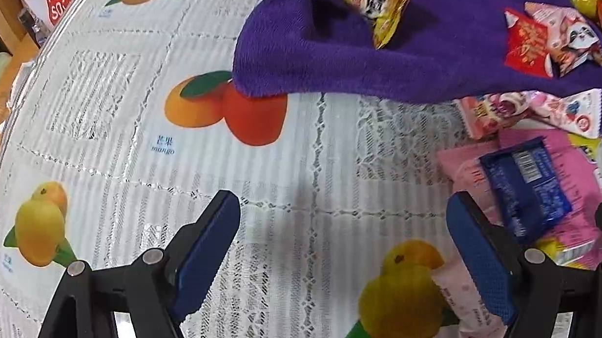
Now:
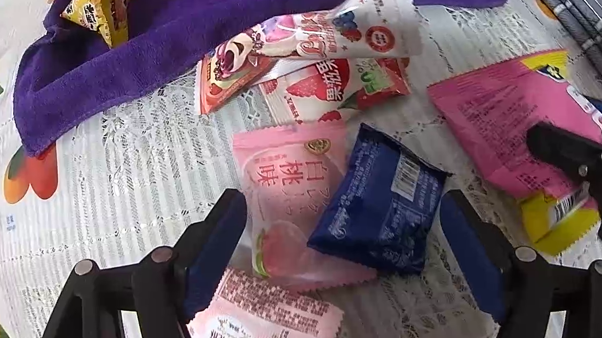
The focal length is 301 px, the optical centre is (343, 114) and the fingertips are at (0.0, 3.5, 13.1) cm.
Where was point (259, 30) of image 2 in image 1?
[524, 95]
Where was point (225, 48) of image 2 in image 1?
[500, 98]
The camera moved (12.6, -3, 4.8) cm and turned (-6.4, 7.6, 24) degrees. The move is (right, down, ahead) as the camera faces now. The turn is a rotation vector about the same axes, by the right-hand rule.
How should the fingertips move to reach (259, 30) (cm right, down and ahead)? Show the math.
In image 1: (524, 95)
Lens distortion: too large to triangulate
Depth by eye ≈ 13.8 cm
Right of the camera ≈ -4.1 cm
Down from the camera ≈ -4.1 cm
Offset = (right, down, depth) − fingertips = (-4.1, -4.1, 13.8) − (0.0, 3.5, 13.1) = (-4.1, -7.6, 0.7) cm
Between the fingers? no
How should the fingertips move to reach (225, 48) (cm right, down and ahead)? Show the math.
In image 1: (500, 98)
Lens distortion: too large to triangulate
Depth by eye ≈ 14.3 cm
Right of the camera ≈ -6.0 cm
Down from the camera ≈ -3.4 cm
Offset = (right, down, depth) − fingertips = (-6.0, -3.4, 14.3) − (0.0, 3.5, 13.1) = (-6.0, -6.9, 1.2) cm
Between the fingers? no
